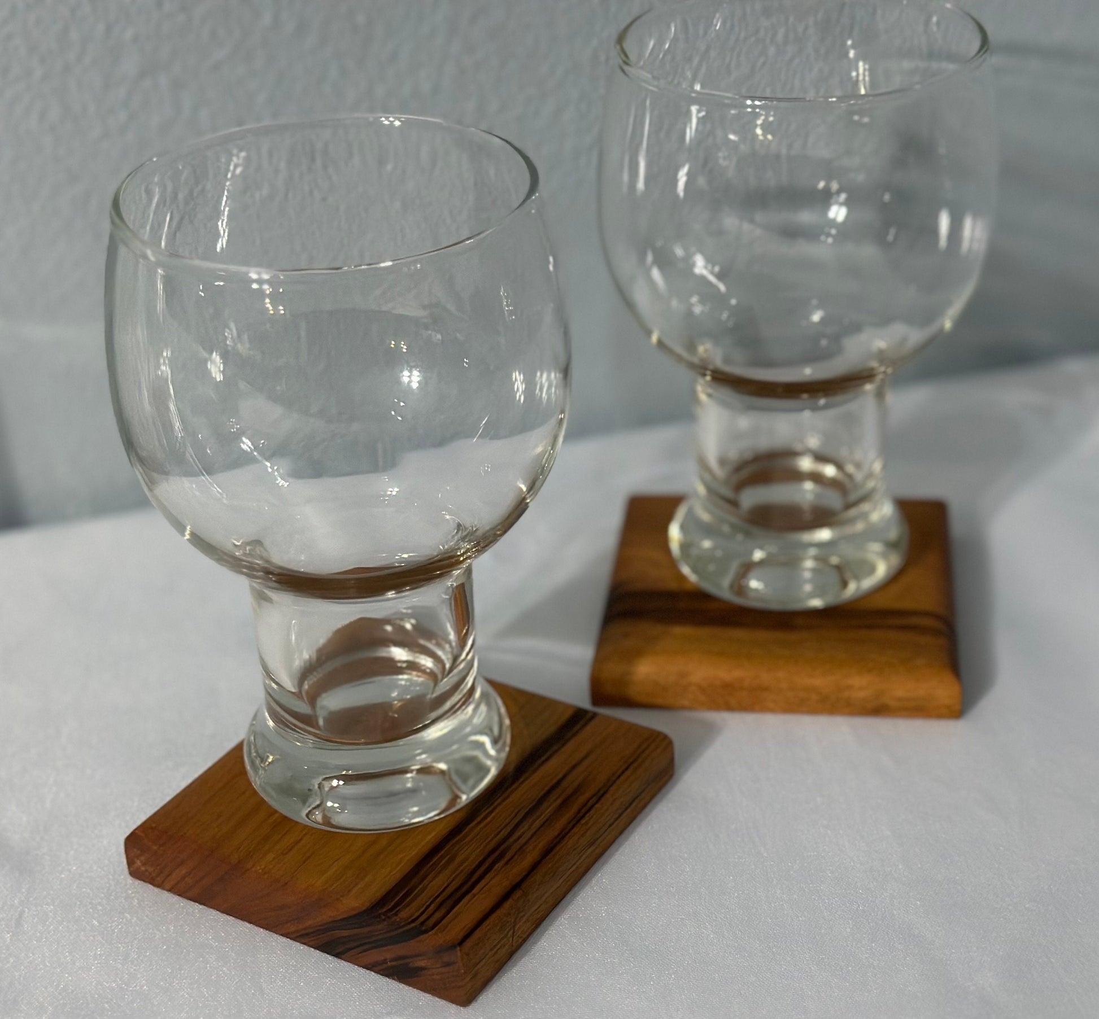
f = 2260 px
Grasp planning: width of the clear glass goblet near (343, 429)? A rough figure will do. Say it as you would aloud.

Eight centimetres.

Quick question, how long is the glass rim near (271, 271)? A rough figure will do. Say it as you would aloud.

Eight centimetres.

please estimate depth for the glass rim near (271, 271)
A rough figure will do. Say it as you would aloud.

Forty centimetres.

